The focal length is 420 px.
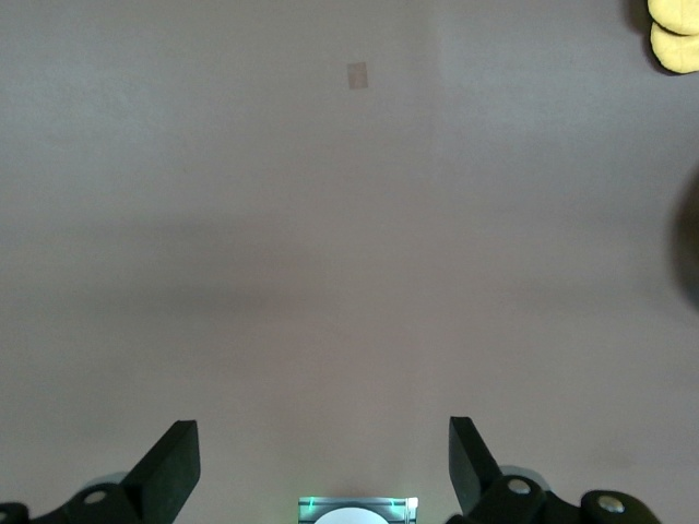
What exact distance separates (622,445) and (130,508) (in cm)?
76.3

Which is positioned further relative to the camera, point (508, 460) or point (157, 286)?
point (508, 460)

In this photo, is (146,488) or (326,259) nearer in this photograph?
(146,488)

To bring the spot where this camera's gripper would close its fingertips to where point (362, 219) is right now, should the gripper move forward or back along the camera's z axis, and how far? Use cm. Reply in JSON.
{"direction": "forward", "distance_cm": 39.7}

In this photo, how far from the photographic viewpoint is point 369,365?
621 millimetres

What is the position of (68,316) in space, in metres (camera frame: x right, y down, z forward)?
(-0.410, 0.071, 0.603)

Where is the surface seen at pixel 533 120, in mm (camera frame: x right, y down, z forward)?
(227, -184, 528)

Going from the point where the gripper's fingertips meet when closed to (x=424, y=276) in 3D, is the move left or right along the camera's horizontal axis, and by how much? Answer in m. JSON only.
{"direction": "right", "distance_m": 0.108}

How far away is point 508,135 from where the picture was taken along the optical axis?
53.3 centimetres

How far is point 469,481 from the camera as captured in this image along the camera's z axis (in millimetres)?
121

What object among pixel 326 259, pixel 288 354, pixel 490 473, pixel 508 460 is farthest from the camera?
pixel 508 460

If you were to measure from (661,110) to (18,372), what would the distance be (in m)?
0.961

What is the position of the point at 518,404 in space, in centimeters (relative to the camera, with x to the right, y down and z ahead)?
(25.0, 20.9, 63.8)

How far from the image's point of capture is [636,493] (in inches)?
26.71

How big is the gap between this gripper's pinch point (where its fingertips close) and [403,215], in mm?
423

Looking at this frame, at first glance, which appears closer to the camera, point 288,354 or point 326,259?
point 326,259

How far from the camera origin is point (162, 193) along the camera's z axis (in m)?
0.555

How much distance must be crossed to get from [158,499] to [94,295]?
56.7cm

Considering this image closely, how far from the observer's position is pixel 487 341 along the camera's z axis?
60.9 centimetres

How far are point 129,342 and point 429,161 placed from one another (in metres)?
0.496

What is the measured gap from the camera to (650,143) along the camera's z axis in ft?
1.754

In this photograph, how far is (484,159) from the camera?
541 millimetres

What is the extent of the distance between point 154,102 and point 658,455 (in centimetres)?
89.5

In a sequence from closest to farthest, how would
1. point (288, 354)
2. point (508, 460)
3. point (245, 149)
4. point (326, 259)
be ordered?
1. point (245, 149)
2. point (326, 259)
3. point (288, 354)
4. point (508, 460)

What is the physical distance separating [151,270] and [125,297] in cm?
5.9

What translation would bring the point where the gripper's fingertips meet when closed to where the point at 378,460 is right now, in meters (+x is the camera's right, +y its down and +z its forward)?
(0.051, 0.244, 0.503)

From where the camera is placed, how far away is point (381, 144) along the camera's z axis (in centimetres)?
53.6
